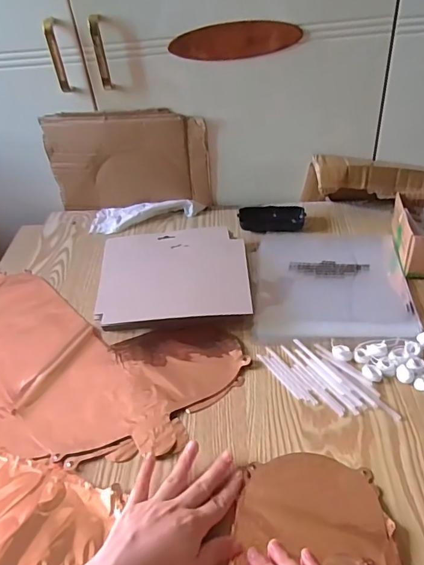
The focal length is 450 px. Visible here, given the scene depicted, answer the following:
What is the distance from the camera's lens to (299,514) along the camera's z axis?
406 mm

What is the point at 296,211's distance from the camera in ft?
2.532

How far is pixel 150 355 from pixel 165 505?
8.16 inches

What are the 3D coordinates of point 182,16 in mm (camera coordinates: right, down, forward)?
(-86, -781, 1304)

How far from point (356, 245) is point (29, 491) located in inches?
21.58

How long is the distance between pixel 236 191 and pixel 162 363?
1.297ft

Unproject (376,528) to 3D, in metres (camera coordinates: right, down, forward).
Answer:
(0.144, 0.214, 0.390)

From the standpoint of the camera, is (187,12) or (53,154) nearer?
(53,154)

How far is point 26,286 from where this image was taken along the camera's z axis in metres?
0.706

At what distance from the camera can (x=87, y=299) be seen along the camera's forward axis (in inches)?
26.24

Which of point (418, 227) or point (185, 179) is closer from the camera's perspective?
point (418, 227)

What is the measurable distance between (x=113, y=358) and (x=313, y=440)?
0.265 meters

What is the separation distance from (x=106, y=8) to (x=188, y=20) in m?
0.236

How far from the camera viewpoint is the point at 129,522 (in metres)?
0.385

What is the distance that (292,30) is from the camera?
658mm

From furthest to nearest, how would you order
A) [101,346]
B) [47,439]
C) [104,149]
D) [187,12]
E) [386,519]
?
[187,12], [104,149], [101,346], [47,439], [386,519]

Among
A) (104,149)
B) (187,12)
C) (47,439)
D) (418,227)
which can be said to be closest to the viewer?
(47,439)

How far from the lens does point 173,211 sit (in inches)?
32.94

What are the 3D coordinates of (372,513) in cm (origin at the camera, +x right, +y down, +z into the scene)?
(14.4, 20.7, 40.0)

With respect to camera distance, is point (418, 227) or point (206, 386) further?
point (418, 227)

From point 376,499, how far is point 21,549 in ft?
1.071

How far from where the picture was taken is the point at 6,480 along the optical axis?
0.457 meters

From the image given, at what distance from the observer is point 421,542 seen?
387 mm
